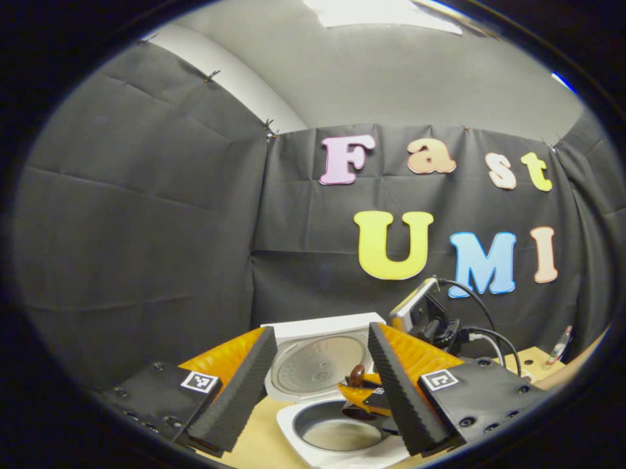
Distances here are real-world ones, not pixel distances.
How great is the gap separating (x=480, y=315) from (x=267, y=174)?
141.4cm

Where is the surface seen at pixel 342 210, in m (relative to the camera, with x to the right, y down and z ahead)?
(0.145, -0.136, 1.007)

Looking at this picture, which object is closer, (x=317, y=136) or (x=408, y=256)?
(x=408, y=256)

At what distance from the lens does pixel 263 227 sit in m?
1.074

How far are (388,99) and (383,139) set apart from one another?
1509mm

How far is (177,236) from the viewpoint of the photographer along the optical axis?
652 millimetres

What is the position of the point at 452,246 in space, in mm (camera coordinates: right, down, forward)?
(632, 60, 790)

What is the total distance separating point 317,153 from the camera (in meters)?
1.141

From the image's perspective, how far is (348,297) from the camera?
889 mm

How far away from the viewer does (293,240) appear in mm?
1023

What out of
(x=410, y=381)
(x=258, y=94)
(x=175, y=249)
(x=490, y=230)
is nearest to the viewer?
(x=410, y=381)

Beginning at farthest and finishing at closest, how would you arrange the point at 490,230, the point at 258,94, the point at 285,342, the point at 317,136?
the point at 258,94 → the point at 317,136 → the point at 490,230 → the point at 285,342

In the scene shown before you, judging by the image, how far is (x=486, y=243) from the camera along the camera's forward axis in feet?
2.381

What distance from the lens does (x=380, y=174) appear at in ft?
3.280

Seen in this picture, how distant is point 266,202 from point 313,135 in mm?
578

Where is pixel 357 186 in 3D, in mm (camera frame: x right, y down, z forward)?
(223, -279, 1021)

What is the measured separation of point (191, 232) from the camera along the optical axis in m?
0.713

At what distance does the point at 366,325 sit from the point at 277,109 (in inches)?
97.13

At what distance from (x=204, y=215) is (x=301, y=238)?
47.4 centimetres

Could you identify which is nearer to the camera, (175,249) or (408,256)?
(175,249)

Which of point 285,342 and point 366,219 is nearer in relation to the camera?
point 285,342

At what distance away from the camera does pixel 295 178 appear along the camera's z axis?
1.130 meters

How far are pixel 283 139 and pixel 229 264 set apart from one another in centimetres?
94.6
